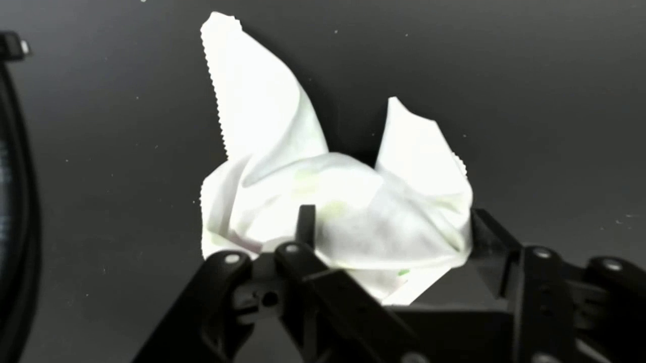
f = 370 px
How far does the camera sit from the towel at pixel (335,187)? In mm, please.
I'd estimate 161 mm.

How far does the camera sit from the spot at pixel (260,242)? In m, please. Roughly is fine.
Close to 0.16 m.

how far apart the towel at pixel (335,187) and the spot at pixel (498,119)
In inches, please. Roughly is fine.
Estimated: 4 in.

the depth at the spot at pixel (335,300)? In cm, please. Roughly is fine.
That's 9 cm.

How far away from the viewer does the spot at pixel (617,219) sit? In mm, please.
About 214 mm.

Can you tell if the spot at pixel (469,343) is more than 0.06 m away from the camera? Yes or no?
yes

